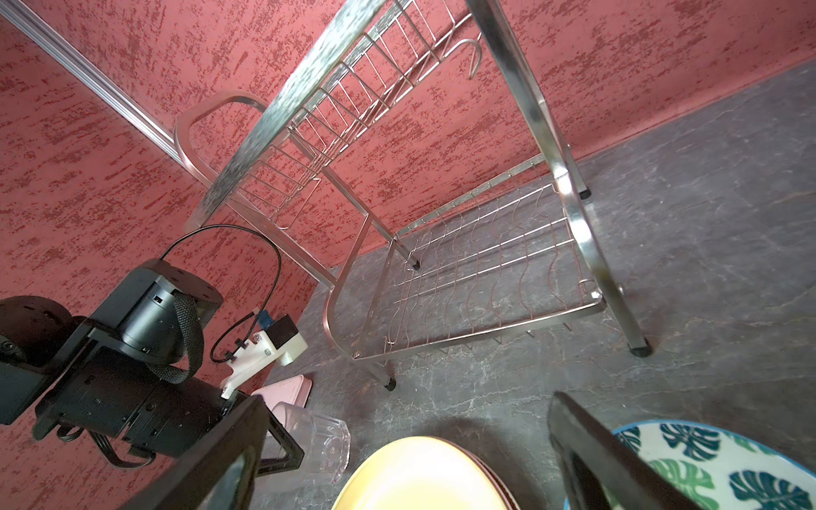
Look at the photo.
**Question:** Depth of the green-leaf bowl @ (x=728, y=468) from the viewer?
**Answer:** about 0.153 m

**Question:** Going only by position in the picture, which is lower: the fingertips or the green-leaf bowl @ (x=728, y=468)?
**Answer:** the green-leaf bowl @ (x=728, y=468)

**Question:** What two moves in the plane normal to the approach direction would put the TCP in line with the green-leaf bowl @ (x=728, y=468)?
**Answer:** right: 0.175 m / down: 0.079 m

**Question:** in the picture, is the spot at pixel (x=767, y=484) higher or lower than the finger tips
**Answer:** lower

